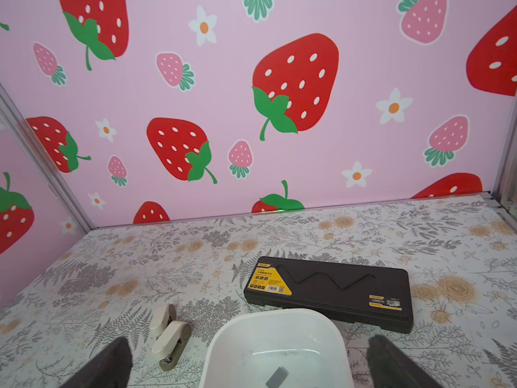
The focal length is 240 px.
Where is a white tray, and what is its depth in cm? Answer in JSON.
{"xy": [294, 339], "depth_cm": 33.0}
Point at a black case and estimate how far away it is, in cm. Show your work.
Location: (335, 289)
Endpoints: (252, 272), (411, 302)
Size in pixels = √((411 − 252)² + (302 − 272)²) = 162 px
Physical size ≈ 24.3 cm
Distance from the camera = focal length × physical size / size in pixels = 240 × 24.3 / 162 = 36.0 cm
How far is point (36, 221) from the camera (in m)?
0.773
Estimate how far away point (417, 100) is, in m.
0.473
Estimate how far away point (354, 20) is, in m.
0.437
